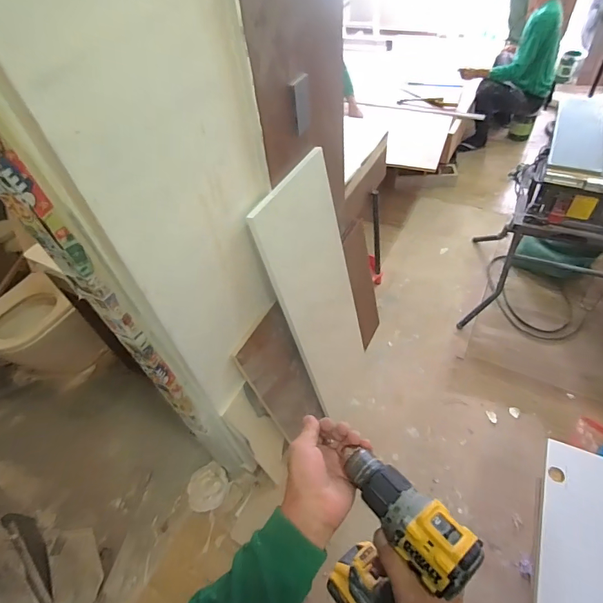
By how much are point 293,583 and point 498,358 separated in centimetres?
176.5

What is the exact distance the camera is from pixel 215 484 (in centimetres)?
150.9

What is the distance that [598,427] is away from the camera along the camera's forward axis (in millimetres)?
1494

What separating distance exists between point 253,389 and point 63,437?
47.13 inches

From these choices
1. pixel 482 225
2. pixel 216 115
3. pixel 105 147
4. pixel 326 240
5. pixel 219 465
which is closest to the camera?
pixel 105 147

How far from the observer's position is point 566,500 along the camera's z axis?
0.880 metres

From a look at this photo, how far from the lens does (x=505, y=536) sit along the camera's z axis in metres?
1.342

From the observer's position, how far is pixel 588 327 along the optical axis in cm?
177.9

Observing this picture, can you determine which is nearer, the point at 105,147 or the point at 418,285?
the point at 105,147

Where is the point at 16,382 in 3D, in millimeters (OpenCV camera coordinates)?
(-1377, 393, 1843)

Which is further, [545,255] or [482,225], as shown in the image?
[482,225]

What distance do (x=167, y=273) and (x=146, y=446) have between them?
1228 millimetres

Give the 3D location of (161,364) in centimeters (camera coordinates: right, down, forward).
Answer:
(-32.1, 14.4, 87.2)

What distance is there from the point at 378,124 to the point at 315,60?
1.551 metres

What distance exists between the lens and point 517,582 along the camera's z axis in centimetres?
124.3

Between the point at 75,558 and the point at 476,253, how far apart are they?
2.311 metres

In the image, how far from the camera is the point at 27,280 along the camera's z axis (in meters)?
1.901

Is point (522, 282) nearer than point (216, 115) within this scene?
No

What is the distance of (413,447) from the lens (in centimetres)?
154.8

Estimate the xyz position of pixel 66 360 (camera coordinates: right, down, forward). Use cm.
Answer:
(-114.8, 29.1, 186.5)

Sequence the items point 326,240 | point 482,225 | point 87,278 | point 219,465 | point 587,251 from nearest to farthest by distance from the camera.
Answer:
point 87,278, point 326,240, point 219,465, point 587,251, point 482,225

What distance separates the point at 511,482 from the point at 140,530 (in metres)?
1.436

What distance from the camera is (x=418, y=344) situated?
1.812 m
